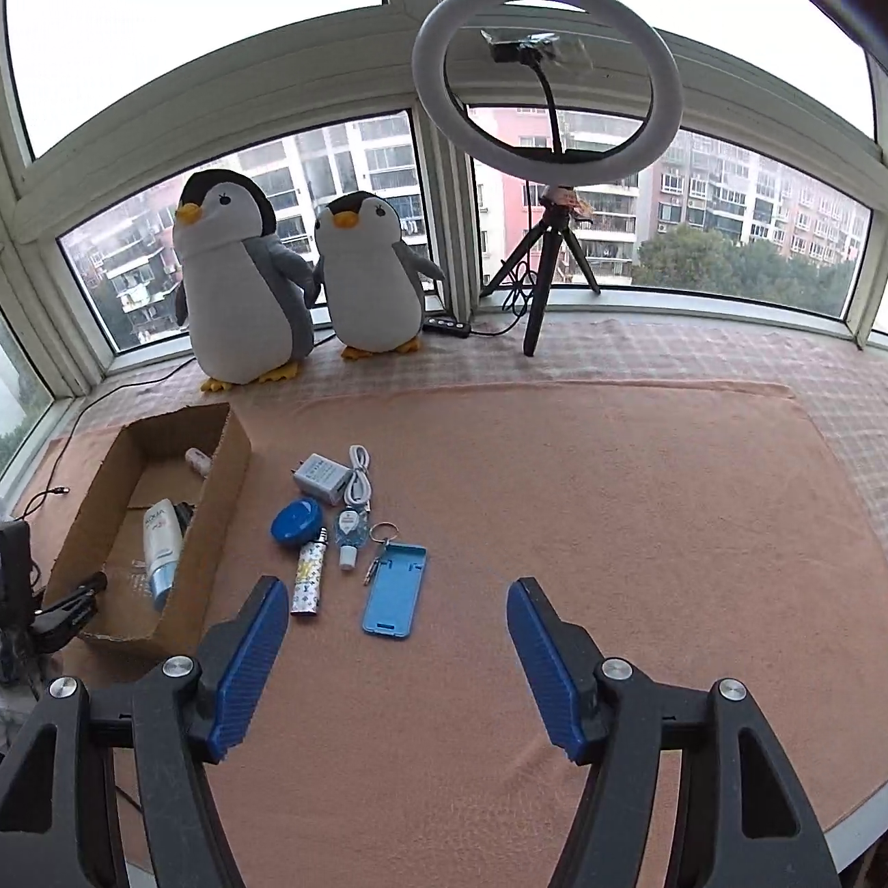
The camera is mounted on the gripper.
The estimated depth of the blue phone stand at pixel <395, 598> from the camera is 12.5 inches.
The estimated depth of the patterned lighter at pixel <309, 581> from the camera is 13.0 inches.
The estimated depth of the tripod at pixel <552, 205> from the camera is 15.6 inches.
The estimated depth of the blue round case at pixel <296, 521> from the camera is 14.1 inches.
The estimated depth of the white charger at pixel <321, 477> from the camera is 15.2 inches.
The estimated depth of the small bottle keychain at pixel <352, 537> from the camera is 13.8 inches.
